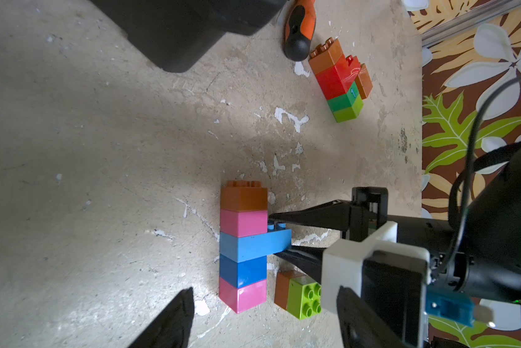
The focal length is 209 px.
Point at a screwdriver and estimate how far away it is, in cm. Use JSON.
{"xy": [297, 29], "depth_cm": 22.8}
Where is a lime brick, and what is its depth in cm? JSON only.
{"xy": [302, 298], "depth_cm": 21.2}
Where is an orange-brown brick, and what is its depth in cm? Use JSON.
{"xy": [282, 288], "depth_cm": 23.2}
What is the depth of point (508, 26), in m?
0.558
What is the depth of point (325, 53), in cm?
26.0
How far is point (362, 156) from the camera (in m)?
0.373
